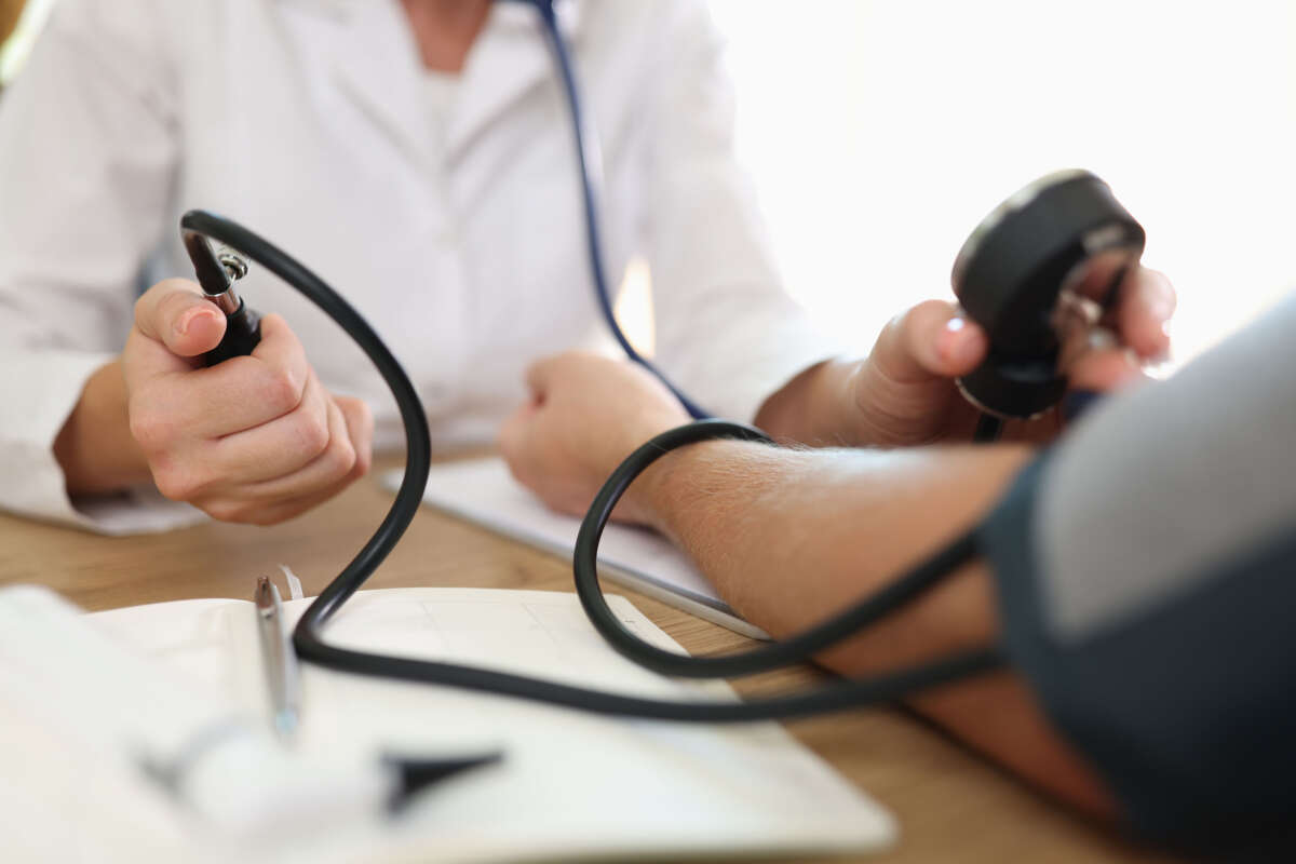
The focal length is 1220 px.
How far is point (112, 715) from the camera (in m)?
0.416
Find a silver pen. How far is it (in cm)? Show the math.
Pixel: (278, 660)
Opposite edges: (265, 577), (289, 738)
Apparent size = √((289 − 265)² + (738 − 577)²) = 163 px
Physical size ≈ 6.5 cm
Distance from the camera = focal length × physical size / apparent size = 1220 × 6.5 / 163 = 48.7 cm
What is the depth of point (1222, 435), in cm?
38.6
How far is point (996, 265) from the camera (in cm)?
51.8
